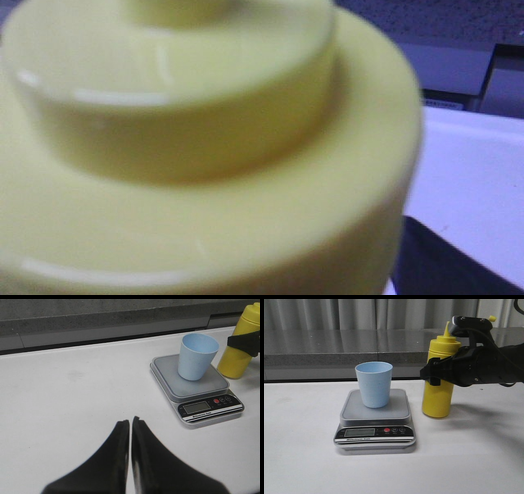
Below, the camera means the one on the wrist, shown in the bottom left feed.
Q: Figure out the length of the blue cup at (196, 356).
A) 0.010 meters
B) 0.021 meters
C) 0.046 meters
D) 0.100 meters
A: D)
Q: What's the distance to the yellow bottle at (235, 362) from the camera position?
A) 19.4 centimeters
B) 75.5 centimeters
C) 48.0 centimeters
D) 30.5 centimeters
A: C)
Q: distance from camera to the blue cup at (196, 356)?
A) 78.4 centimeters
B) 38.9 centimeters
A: B)
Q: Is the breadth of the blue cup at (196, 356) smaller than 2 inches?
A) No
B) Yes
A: A)
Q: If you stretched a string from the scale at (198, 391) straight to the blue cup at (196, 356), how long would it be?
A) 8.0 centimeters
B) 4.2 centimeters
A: A)
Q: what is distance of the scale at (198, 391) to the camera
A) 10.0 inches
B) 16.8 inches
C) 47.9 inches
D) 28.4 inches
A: B)
